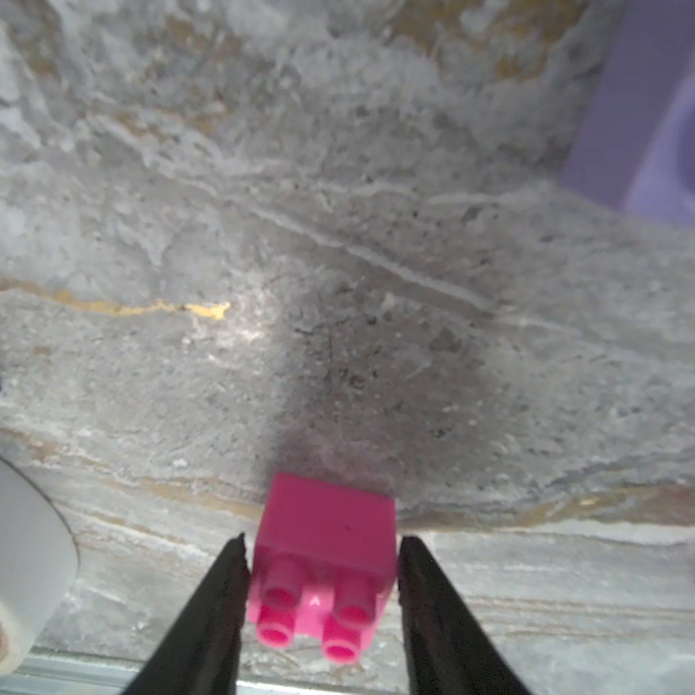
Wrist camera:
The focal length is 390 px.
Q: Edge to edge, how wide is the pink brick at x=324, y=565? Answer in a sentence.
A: I'd put it at 0.031 meters.
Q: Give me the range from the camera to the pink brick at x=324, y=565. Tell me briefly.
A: Roughly 0.085 meters.
